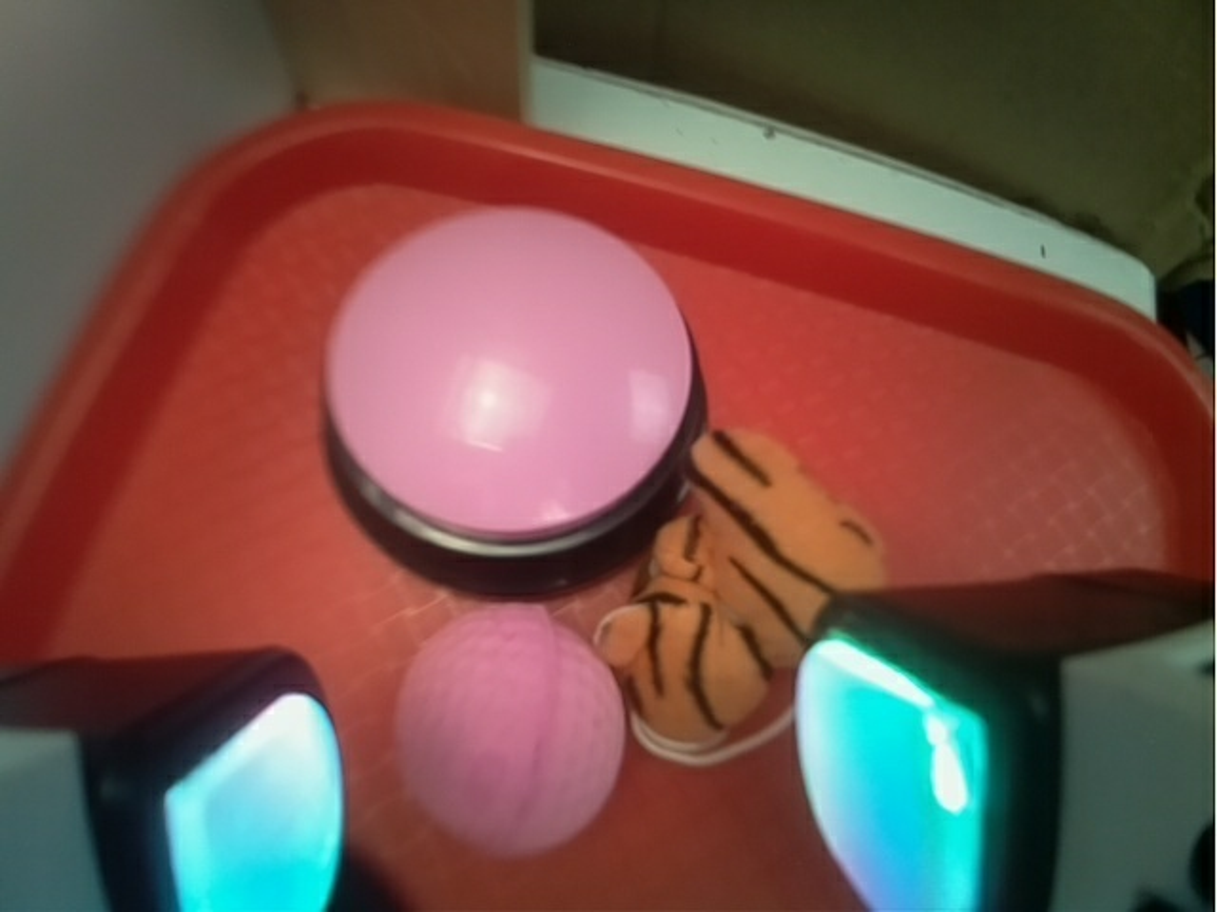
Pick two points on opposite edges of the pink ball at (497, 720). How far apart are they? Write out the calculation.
Physical size ≈ 4.2 cm
Endpoints: (418, 650), (599, 810)
Size in the image = sqrt((599 - 418)^2 + (810 - 650)^2) = 242 px
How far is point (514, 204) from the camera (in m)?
0.17
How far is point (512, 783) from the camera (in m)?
0.10
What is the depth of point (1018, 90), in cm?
16.5
